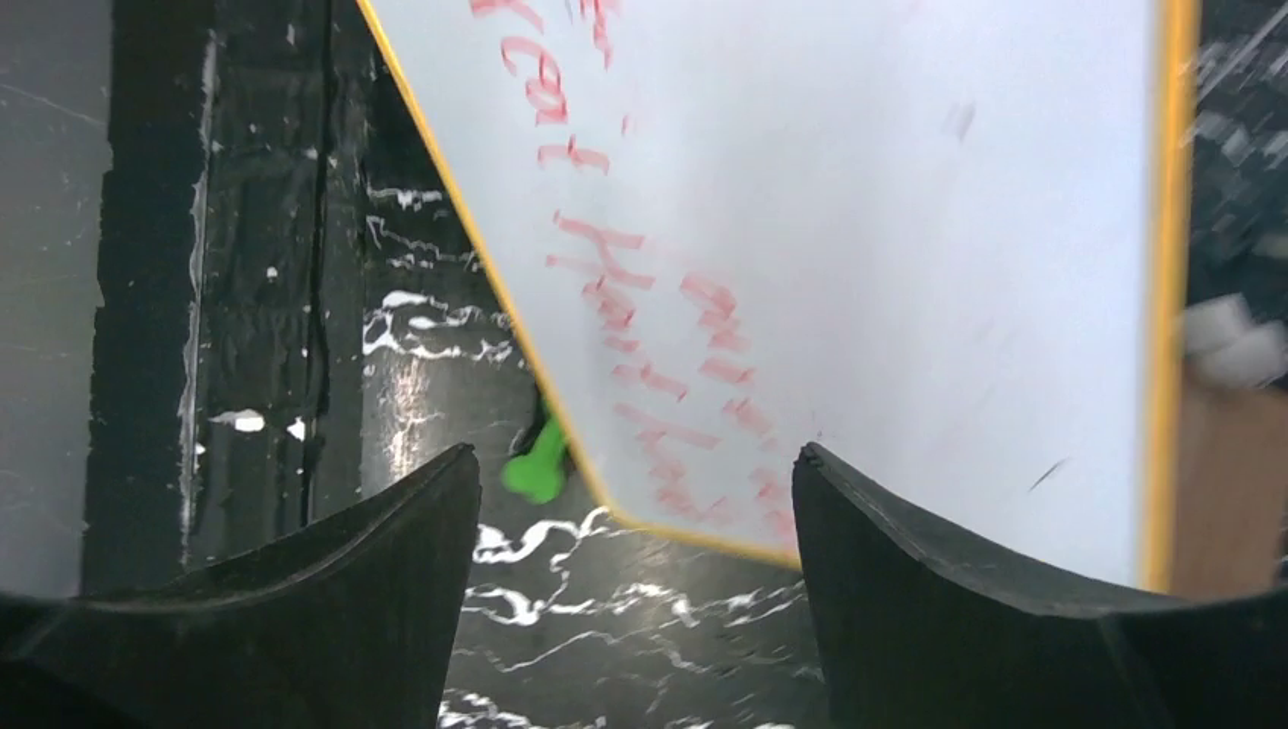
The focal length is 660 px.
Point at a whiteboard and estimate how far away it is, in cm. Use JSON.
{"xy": [820, 204], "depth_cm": 22.4}
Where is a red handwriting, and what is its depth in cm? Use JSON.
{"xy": [542, 87], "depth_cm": 25.6}
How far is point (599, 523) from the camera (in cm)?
41.7
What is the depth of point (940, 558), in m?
0.08
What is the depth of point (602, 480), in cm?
40.2
